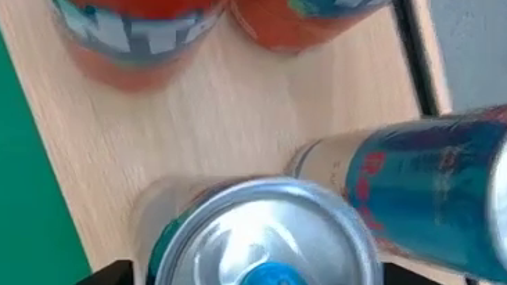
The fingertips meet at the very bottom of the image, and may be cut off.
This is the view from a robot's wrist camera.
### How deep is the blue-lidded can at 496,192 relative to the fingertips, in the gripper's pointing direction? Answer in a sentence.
The axial distance from the jaws to the blue-lidded can at 496,192 is 0.3 inches.

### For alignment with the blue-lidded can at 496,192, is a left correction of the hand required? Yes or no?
No

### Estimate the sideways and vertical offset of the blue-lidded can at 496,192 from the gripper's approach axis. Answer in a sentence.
Aligning the claw with the blue-lidded can at 496,192 in gripper coordinates takes 2.3 inches to the right and 0.8 inches up.

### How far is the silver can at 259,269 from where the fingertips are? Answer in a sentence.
The Euclidean distance from the gripper fingertips to the silver can at 259,269 is 0.7 inches.

